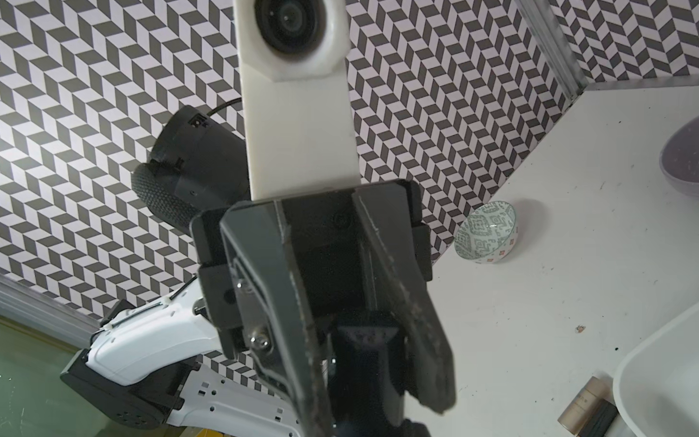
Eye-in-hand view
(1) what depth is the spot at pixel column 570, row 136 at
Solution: approximately 0.618 metres
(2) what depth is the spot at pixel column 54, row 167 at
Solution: approximately 0.536 metres
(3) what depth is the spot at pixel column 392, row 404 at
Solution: approximately 0.077 metres
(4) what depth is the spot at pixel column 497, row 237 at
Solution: approximately 0.567 metres
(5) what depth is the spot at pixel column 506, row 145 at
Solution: approximately 0.712 metres
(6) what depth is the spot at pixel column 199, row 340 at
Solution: approximately 0.305 metres
